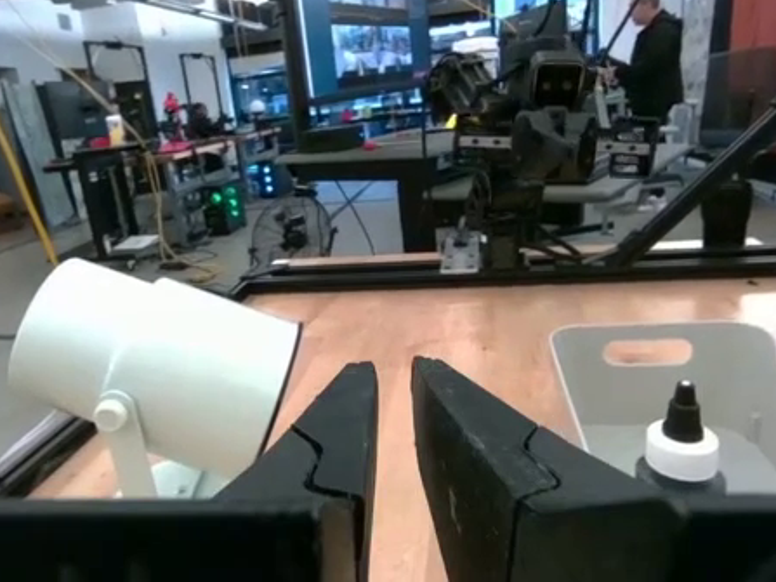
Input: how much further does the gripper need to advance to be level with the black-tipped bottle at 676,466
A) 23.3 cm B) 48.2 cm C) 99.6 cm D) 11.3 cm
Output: D
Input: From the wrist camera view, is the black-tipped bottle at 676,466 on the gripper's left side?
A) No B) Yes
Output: A
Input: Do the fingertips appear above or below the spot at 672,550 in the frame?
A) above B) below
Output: A
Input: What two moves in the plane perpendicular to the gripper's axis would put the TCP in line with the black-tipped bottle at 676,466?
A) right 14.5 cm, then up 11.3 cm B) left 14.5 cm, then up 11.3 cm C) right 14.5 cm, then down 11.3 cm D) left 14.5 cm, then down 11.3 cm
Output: C
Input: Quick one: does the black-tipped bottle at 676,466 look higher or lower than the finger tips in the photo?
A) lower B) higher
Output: A
